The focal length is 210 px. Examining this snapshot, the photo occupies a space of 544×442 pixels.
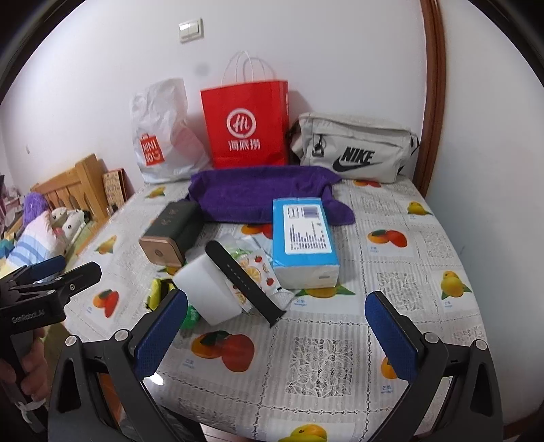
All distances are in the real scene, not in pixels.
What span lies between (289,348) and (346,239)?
225 millimetres

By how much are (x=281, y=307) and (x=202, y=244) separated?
0.677 feet

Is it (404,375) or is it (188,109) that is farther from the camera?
(188,109)

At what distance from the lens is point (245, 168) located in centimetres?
56.3

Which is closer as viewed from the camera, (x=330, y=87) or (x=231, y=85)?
(x=231, y=85)

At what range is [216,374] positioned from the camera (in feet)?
0.667

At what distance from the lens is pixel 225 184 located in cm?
55.8

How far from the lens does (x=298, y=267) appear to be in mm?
267

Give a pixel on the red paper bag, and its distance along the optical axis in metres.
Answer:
[247,124], 0.523 metres

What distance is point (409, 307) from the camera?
25.3cm

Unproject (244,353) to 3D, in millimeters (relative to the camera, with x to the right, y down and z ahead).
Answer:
(-40, 153, 229)

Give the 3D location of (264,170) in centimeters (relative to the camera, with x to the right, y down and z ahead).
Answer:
(-3.4, -16.7, 56.2)

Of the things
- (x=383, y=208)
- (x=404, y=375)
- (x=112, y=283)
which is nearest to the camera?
(x=404, y=375)

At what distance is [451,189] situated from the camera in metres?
0.482

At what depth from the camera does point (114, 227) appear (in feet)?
1.459

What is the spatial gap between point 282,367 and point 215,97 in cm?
62.7

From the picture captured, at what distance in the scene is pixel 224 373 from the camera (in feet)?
0.675

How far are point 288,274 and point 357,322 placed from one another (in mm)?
117
